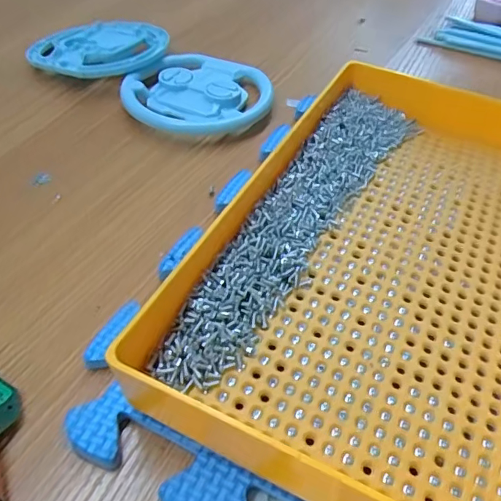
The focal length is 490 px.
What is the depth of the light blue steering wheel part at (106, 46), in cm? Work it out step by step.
Endpoints: (25, 58), (169, 37)
Physical size ≈ 11.2 cm
Size in pixels = √((169 - 25)² + (58 - 37)²) = 146 px
Depth = focal length · physical size / size in pixels = 490 · 11.2 / 146 = 37.6 cm
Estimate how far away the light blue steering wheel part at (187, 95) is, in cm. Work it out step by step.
Endpoints: (119, 95), (273, 95)
Physical size ≈ 10.9 cm
Size in pixels = 273 - 119 = 154 px
Depth = focal length · physical size / size in pixels = 490 · 10.9 / 154 = 34.7 cm
